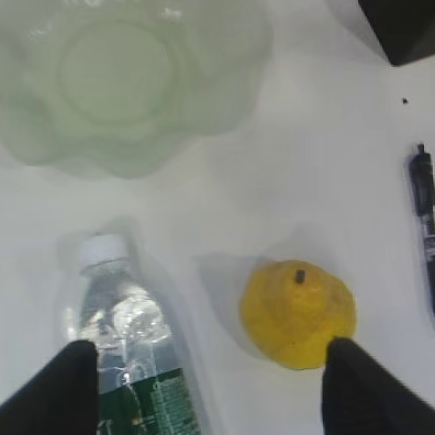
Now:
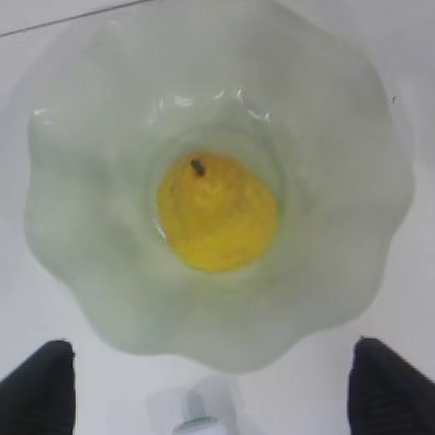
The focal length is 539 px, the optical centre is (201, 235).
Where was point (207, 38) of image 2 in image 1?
out of view
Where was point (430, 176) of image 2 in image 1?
[290, 53]
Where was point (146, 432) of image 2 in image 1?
[52, 268]
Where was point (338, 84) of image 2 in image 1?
out of view
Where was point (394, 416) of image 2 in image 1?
on the gripper
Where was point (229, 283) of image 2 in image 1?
[126, 141]
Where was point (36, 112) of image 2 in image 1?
out of view
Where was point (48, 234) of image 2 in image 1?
out of view
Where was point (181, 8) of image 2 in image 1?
out of view
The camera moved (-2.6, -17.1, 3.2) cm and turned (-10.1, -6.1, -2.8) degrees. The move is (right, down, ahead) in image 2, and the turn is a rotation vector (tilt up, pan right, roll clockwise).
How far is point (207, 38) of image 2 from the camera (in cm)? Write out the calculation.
In image 1: out of view, so can't triangulate
Depth ≈ 33.0 cm
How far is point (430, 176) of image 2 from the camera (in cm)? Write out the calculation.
In image 1: (290, 53)
Lens distortion: small
Corrected for the turn = (290, 53) rotated by (10.1, 6.1, 2.8) degrees = (373, -61)
Parallax in y = -61 − 176 = -237 px
Pixels from centre = -61 − 235 = -296 px
Depth = (focal length × move down − pixels from centre × move ahead) / parallax = (539 × (-17.1) − (-296) × 3.2) / (-237) = (-9216.9 − (-947.2)) / (-237) = -8269.7 / (-237) = 34.9 cm
